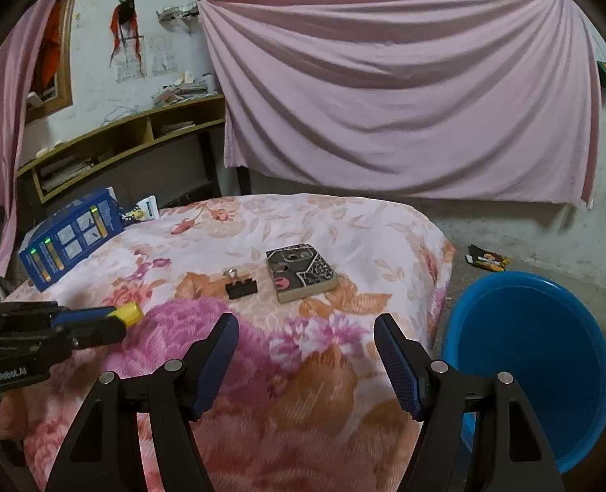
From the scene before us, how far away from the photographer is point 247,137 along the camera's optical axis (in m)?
1.094

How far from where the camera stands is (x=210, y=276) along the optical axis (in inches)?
8.43

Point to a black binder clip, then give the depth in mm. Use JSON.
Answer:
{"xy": [242, 289], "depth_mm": 190}

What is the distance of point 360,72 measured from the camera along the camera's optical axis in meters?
0.769

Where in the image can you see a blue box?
(72, 236)

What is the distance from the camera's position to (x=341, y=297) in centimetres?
18.0

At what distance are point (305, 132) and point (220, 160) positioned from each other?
698mm

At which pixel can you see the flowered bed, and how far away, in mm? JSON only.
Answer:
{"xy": [345, 234], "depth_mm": 258}

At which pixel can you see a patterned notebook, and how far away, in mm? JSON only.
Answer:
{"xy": [302, 272], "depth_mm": 201}

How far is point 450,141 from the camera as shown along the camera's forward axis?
747 mm

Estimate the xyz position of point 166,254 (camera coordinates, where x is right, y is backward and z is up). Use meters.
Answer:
(-0.155, -0.250, -0.009)

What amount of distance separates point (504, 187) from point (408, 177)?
41.3 cm

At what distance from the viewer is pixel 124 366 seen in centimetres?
12.2

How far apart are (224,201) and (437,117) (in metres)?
0.842

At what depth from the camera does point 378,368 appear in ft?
0.416

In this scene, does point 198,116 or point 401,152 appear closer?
point 401,152

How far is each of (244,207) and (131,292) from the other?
0.198 m

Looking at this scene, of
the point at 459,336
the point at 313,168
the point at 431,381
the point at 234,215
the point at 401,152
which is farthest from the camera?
the point at 313,168

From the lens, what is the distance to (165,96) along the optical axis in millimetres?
916

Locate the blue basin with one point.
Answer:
(533,358)

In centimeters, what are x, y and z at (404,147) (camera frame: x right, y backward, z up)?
(39.4, -85.0, 38.5)

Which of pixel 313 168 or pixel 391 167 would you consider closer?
pixel 391 167
